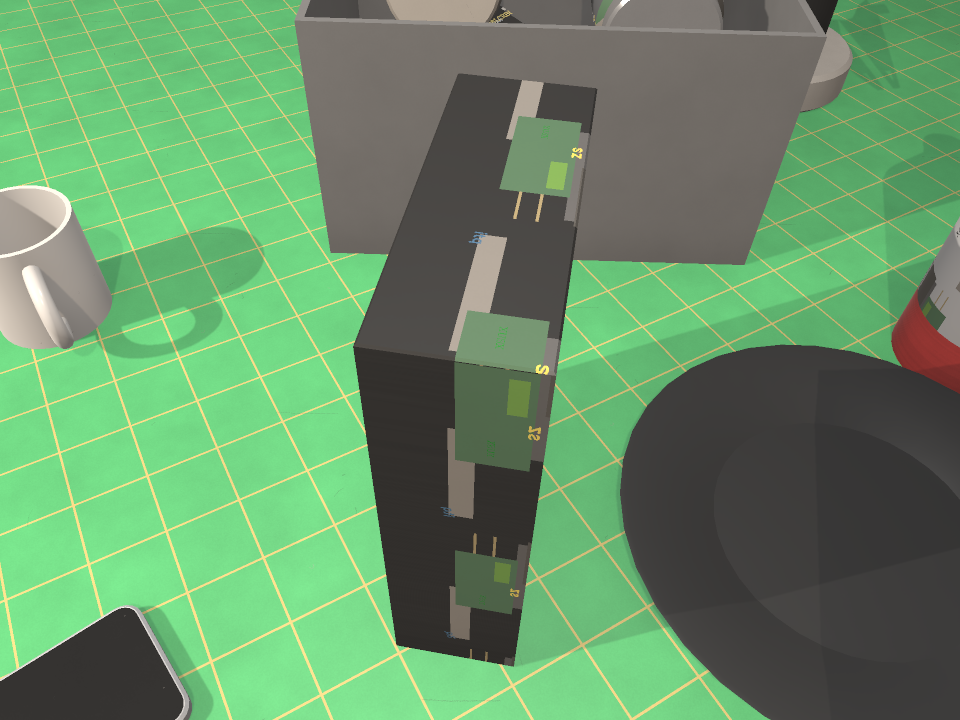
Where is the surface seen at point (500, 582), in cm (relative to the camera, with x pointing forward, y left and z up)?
(31.0, -0.8, -8.8)

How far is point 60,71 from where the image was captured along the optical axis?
0.73 metres

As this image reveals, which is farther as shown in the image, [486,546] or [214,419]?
[214,419]

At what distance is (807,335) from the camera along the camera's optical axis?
0.52 meters

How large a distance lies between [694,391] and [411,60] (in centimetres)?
25.7

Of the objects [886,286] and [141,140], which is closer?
[886,286]

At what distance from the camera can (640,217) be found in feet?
1.77

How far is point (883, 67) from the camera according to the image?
769 mm

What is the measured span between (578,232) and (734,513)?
0.22 meters

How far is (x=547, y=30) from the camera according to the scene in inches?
17.41

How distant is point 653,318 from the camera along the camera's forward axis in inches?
20.88

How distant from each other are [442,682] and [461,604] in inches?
2.38

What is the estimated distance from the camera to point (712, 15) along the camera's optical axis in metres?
0.49

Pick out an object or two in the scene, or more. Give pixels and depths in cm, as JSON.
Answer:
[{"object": "box", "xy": [472, 359], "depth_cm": 21.6}]

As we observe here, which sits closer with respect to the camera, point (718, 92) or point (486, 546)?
point (486, 546)

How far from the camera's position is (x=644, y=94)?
0.47m

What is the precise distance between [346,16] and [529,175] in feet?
1.23

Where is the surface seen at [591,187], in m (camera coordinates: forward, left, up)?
(0.521, -0.074, 0.115)
